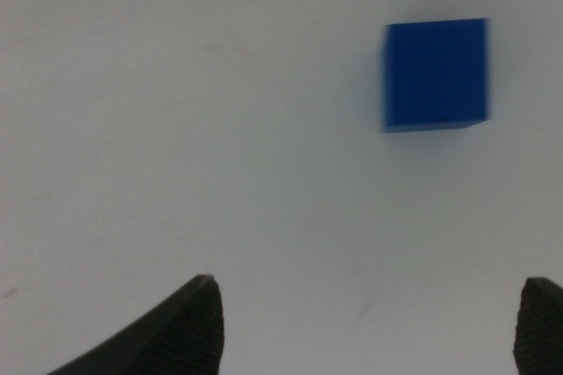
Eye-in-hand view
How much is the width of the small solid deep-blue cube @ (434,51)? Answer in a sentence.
To grasp the small solid deep-blue cube @ (434,51), the gripper must open about 5.0 centimetres.
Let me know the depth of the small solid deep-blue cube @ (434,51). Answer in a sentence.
In this image, the depth of the small solid deep-blue cube @ (434,51) is roughly 24.2 centimetres.
